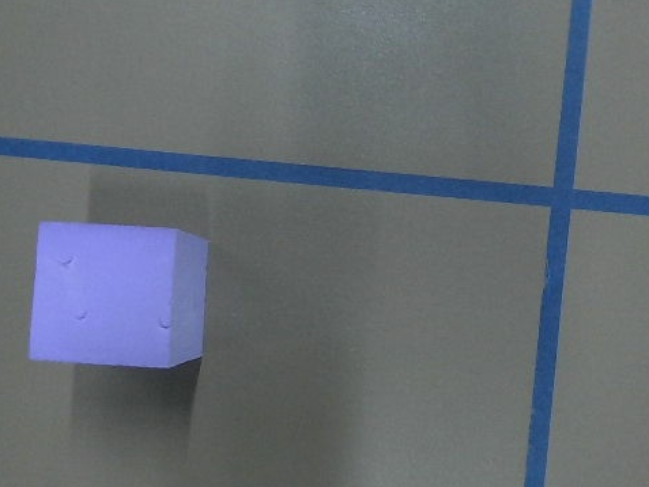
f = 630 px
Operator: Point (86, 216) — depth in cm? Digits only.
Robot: 33.4
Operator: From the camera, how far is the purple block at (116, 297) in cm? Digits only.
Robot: 26.9
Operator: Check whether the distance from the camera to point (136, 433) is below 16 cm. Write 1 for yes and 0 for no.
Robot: 0
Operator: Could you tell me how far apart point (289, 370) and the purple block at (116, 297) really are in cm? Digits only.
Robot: 9.9
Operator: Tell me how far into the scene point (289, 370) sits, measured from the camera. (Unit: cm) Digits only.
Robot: 32.3
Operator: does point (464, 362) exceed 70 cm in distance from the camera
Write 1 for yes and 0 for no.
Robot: 0
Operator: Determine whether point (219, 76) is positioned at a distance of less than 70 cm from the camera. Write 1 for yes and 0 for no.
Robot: 1
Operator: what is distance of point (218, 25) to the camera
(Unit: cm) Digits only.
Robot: 34.0
